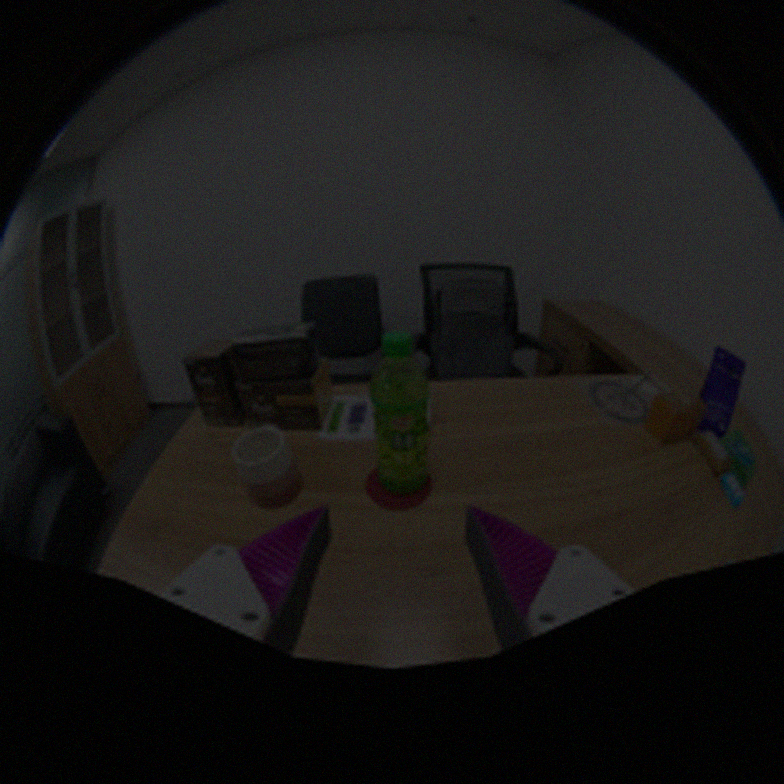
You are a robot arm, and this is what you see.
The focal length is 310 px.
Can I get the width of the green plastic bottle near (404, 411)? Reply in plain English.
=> The green plastic bottle near (404, 411) is approximately 5.2 centimeters in width.
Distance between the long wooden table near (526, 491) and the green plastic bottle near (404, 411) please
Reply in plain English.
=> The straight-line distance between the long wooden table near (526, 491) and the green plastic bottle near (404, 411) is 20.7 centimeters.
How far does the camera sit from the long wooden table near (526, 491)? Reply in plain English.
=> The distance between the lens and the long wooden table near (526, 491) is 36.4 centimeters.
